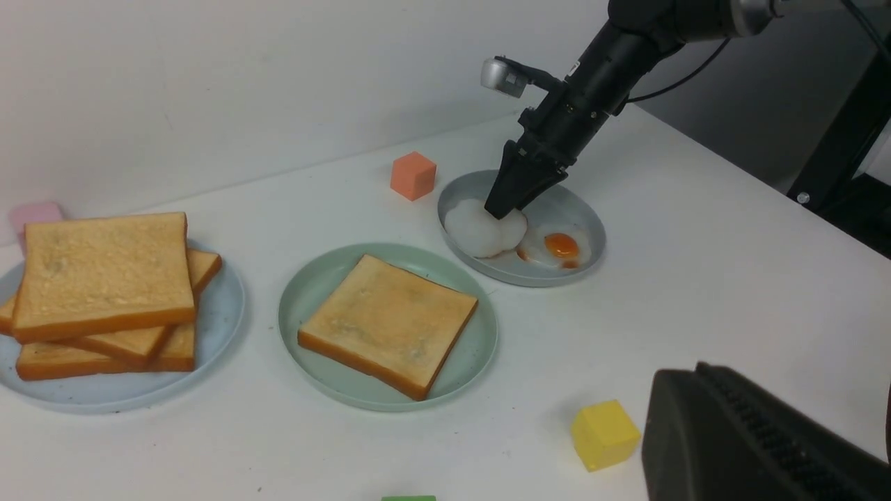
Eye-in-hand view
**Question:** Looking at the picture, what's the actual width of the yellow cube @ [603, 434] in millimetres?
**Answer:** My estimate is 49 millimeters.

